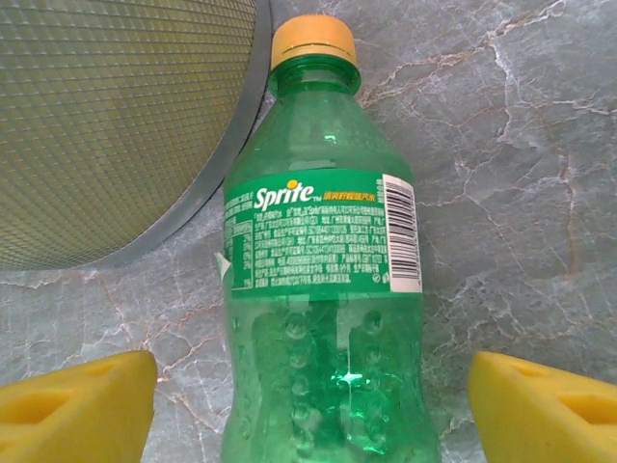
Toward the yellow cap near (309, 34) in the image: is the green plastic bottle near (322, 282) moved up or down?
Up

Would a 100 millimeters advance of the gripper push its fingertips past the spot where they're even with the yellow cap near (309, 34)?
Yes

